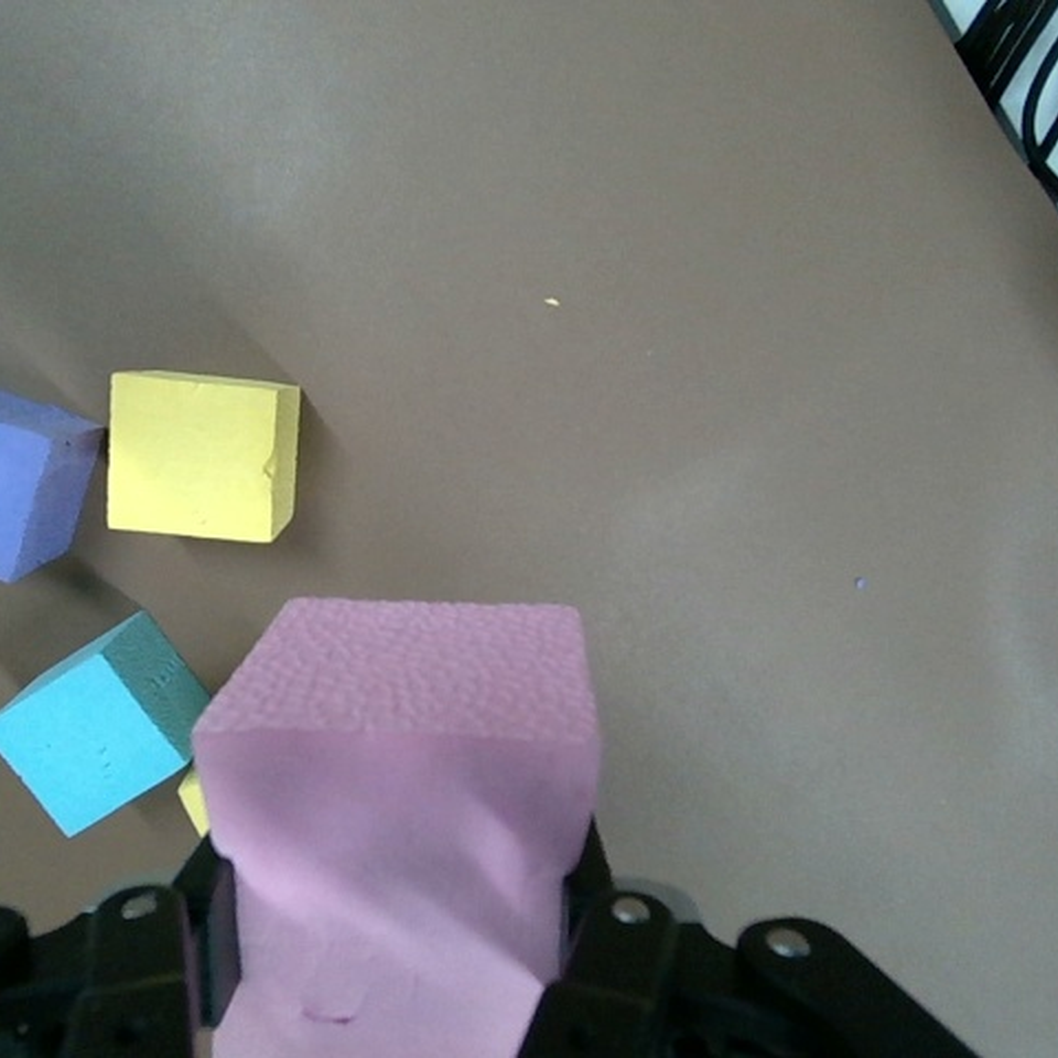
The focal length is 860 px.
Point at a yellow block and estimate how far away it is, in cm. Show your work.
Position in the image: (203, 446)
Endpoints: (195, 536), (208, 376)
Size in pixels = √((208 - 195)² + (536 - 376)²) = 161 px
Real size ≈ 6.1 cm
Depth = focal length · real size / size in pixels = 860 · 6.1 / 161 = 32.6 cm
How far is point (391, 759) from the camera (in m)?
0.120
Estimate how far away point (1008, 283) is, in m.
0.378
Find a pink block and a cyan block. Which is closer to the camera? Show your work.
Pink block: pixel (400, 750), depth ≈ 12.0 cm
Cyan block: pixel (95, 732), depth ≈ 34.1 cm
Comparison: 12.0 < 34.1
Answer: pink block
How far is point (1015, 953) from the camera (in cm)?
45.1
